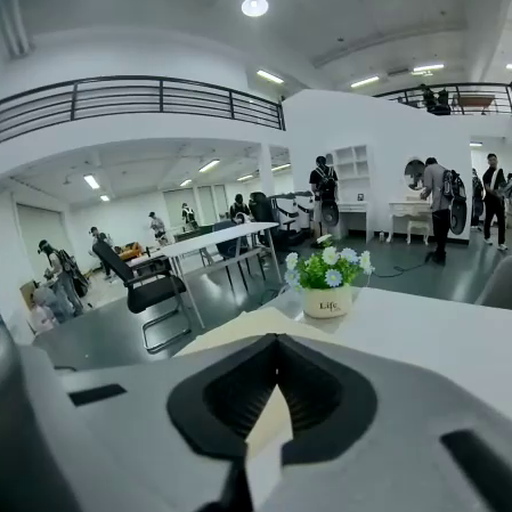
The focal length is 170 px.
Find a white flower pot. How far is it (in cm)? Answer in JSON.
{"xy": [327, 302], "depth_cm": 38.7}
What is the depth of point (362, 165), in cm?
311.7
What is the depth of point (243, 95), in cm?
325.6
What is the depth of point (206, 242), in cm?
152.4
